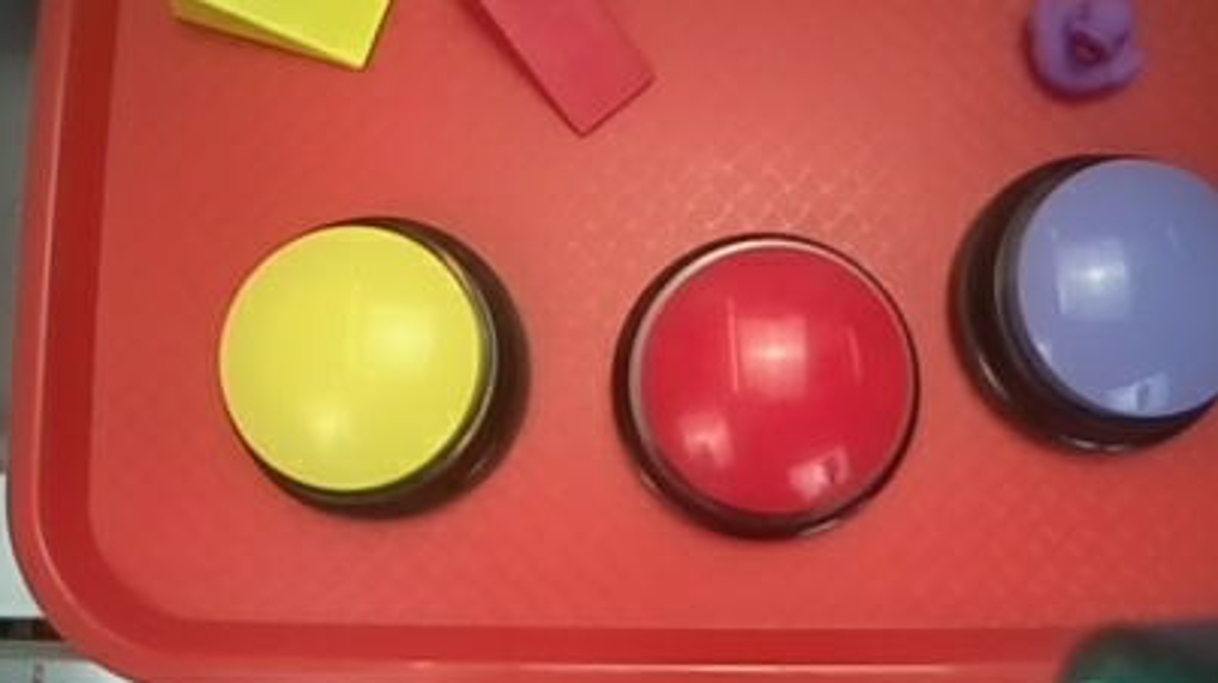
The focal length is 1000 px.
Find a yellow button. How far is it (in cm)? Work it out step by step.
Location: (355, 358)
Endpoints: (222, 392), (483, 326)
Span in pixels = √((483 - 222)² + (392 - 326)²) = 269 px
Real span ≈ 7.1 cm
Distance from the camera = focal length · real span / span in pixels = 1000 · 7.1 / 269 = 26.4 cm
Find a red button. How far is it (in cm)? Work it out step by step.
Location: (766, 379)
Endpoints: (770, 240), (770, 536)
Span in pixels = 536 - 240 = 296 px
Real span ≈ 8.0 cm
Distance from the camera = focal length · real span / span in pixels = 1000 · 8.0 / 296 = 27.0 cm
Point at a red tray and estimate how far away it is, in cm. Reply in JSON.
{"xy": [708, 593], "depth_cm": 28.8}
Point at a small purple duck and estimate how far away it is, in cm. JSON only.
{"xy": [1089, 43], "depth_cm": 28.6}
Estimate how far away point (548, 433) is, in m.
0.29
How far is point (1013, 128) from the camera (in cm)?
29.9
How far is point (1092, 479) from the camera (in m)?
0.29
